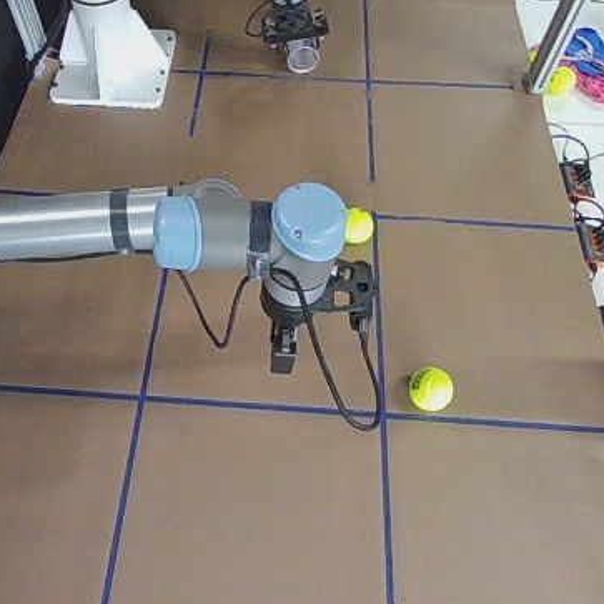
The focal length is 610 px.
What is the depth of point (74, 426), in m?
1.00
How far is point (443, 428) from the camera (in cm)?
99.3
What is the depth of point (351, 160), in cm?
131.6
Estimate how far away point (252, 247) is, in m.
0.61
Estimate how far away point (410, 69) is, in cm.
148.7
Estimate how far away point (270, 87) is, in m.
1.45
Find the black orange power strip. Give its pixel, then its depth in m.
(596, 242), 1.281 m
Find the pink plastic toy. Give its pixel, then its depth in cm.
(591, 84), 157.3 cm
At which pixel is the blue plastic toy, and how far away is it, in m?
(588, 42), 1.685 m
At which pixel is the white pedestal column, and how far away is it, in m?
(107, 57), 1.368 m
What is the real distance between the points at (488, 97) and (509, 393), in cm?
72.0
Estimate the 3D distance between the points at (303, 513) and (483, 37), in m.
1.22
